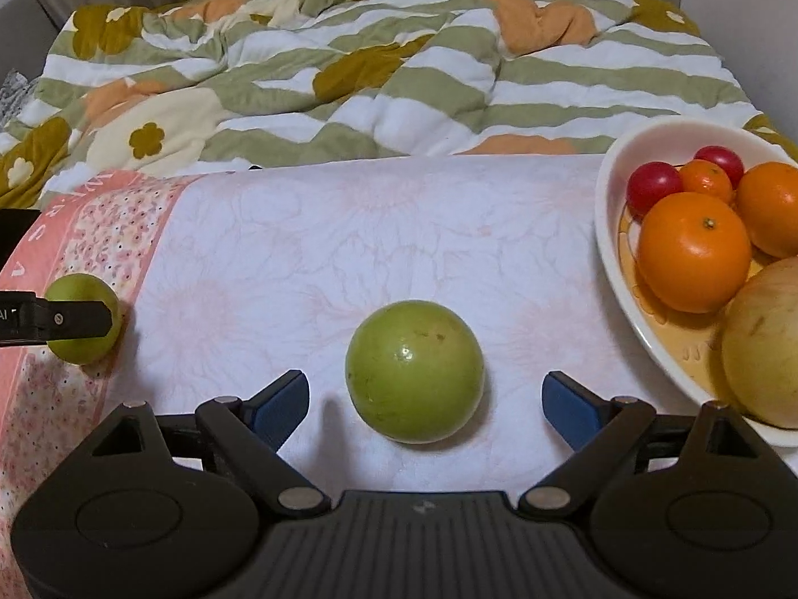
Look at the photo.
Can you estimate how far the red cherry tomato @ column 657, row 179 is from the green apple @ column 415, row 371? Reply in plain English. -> Straight-line distance, the green apple @ column 415, row 371 to the red cherry tomato @ column 657, row 179: 15.7 cm.
